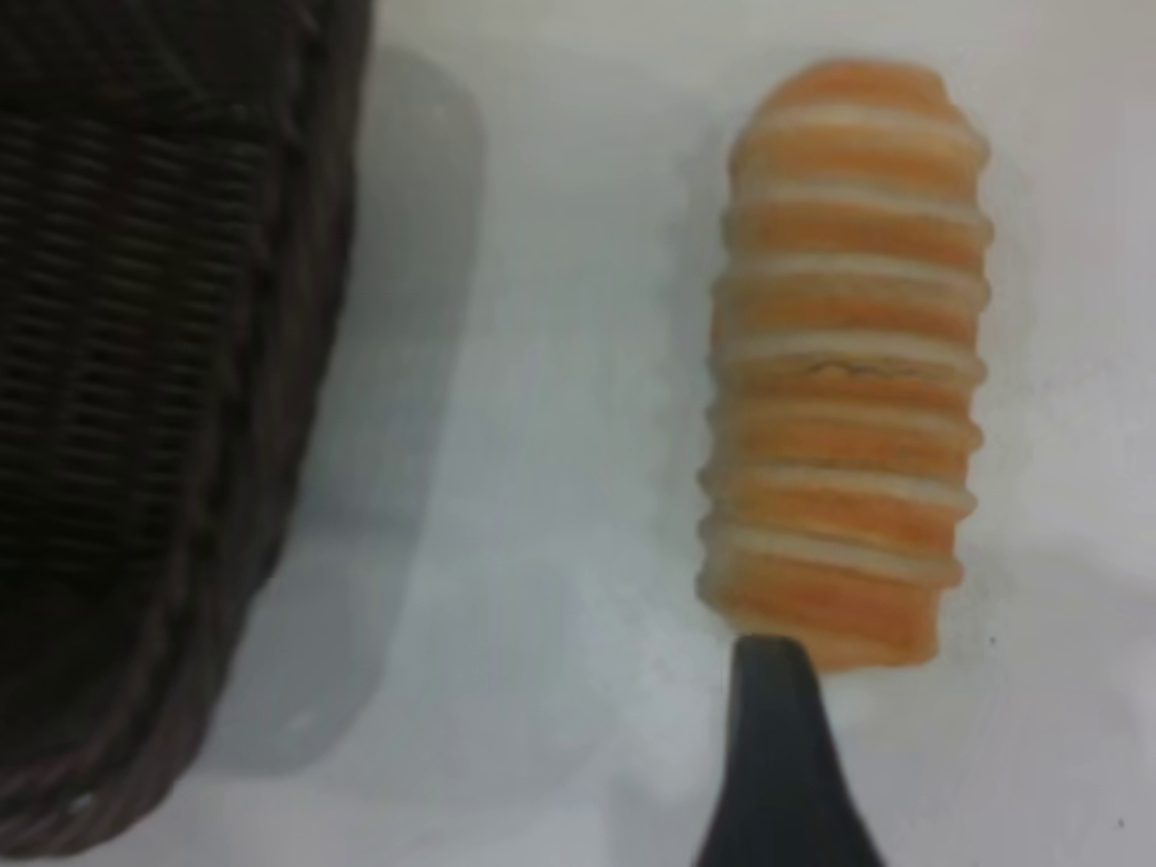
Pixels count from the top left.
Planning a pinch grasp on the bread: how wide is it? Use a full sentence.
From the image, the width of the bread is estimated at 6.3 centimeters.

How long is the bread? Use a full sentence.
In real life, the bread is about 15.0 centimeters long.

